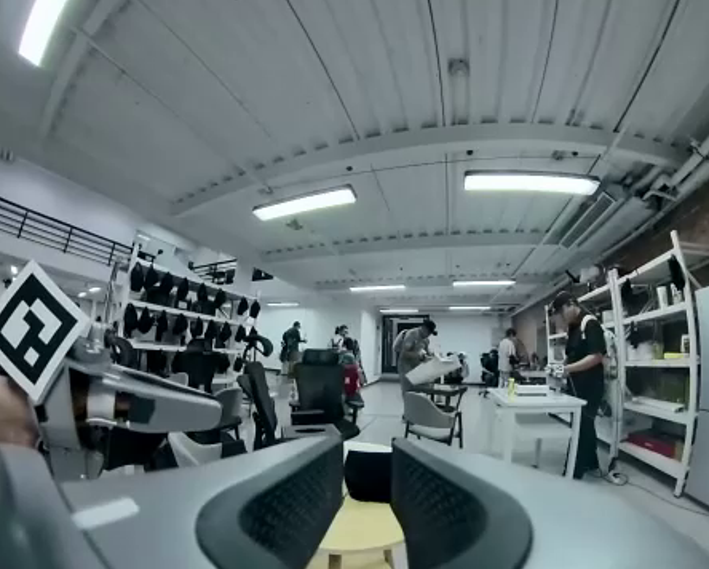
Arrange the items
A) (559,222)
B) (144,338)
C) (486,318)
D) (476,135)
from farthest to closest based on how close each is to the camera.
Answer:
(486,318), (559,222), (144,338), (476,135)

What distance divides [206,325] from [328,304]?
2.654 metres

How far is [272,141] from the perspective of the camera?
2.063 metres

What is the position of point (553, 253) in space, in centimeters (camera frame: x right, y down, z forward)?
(338.3, -63.7, 341.4)

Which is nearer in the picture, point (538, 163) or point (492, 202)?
point (538, 163)

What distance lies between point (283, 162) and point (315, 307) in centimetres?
339.7

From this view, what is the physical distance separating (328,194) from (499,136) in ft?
4.991

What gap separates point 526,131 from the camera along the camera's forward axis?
1498 mm

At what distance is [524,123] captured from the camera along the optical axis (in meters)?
1.515

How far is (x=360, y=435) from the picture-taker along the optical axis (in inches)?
107.97

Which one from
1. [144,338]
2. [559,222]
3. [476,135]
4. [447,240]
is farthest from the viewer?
[447,240]

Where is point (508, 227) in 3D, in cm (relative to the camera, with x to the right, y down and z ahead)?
(216.1, -85.9, 304.8)

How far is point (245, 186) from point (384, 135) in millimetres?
1485

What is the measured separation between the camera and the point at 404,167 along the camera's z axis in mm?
2279

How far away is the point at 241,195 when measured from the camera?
9.347 ft

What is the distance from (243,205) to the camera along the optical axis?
3051mm

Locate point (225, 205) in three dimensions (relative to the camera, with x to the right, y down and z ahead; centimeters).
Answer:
(-171.6, -108.8, 303.3)

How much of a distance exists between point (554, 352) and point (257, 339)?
4386 mm

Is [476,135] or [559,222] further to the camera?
[559,222]

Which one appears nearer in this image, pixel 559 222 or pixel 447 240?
pixel 559 222

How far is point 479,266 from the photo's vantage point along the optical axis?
167.61 inches

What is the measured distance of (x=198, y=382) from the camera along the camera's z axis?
2.202 m

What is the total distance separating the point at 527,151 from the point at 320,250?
3.317m
